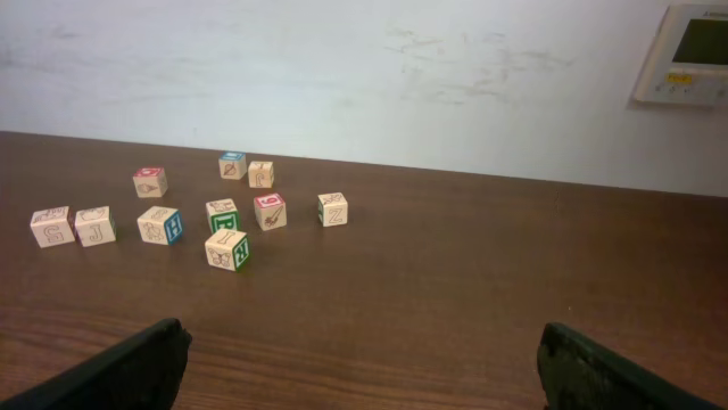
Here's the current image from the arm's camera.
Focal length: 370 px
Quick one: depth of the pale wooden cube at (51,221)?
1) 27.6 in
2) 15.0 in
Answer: 2)
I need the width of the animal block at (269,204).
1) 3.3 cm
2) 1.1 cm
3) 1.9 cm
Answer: 1)
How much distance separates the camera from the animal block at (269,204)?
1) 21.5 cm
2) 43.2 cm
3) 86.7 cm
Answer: 2)
